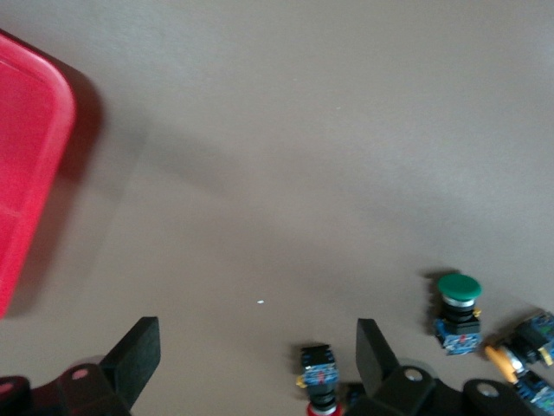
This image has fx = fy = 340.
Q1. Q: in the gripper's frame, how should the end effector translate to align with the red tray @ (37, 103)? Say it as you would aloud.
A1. Nineteen centimetres to the left, fourteen centimetres up

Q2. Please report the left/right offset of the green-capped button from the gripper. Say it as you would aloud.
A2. Eighteen centimetres to the right

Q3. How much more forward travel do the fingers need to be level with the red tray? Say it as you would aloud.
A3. Thirteen centimetres

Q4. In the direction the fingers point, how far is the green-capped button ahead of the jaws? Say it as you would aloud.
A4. Sixteen centimetres

